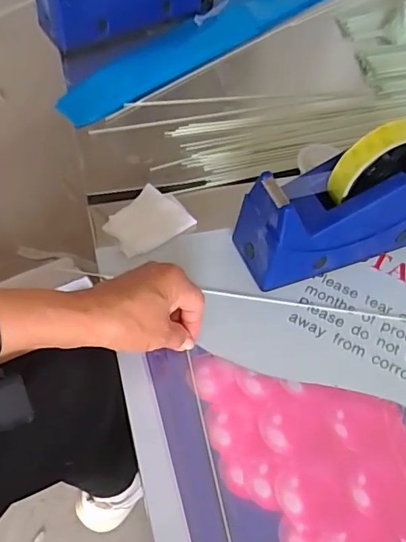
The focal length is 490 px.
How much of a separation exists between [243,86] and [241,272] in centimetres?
26.2

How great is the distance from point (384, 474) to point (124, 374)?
0.218 m

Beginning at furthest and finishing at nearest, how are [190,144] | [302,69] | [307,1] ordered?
[307,1]
[302,69]
[190,144]

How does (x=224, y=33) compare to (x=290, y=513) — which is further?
(x=224, y=33)

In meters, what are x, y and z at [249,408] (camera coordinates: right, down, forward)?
(0.038, 0.114, 0.399)

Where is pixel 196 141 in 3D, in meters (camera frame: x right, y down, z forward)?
(-0.008, -0.142, 0.571)

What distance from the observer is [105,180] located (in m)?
0.528

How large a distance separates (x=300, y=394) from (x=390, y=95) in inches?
16.37

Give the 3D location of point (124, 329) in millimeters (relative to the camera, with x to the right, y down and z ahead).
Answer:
(-56, 42, 348)

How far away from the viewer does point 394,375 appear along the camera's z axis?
428mm

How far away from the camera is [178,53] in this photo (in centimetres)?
65.1

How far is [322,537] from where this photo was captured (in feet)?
1.128

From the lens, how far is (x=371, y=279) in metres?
0.486

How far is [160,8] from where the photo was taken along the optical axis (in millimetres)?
655

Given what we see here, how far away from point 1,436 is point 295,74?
535 mm

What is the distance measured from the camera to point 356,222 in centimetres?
43.7

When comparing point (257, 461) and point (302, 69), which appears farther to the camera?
point (302, 69)

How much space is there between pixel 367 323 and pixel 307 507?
0.179 metres

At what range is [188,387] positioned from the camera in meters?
0.406

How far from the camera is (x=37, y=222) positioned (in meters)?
1.072

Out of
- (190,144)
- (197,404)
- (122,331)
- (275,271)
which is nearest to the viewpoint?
(122,331)

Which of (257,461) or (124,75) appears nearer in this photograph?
(257,461)

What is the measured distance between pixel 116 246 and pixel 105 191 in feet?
0.240
